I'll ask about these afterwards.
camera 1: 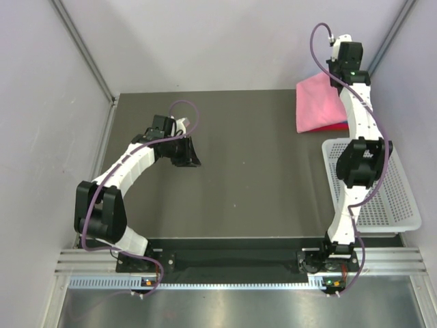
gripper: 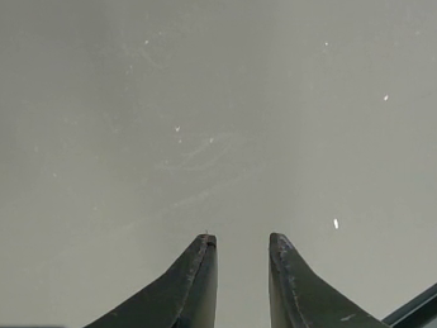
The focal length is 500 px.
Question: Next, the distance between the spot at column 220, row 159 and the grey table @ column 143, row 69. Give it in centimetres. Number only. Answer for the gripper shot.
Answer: 6.6

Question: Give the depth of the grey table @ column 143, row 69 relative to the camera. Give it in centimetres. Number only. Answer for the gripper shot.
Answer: 23.3

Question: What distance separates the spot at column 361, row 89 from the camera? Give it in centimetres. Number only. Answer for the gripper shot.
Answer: 30.7

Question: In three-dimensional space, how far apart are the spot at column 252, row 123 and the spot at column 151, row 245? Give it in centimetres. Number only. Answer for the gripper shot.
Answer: 8.6

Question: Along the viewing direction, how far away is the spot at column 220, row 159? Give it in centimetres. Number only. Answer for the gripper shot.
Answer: 27.0

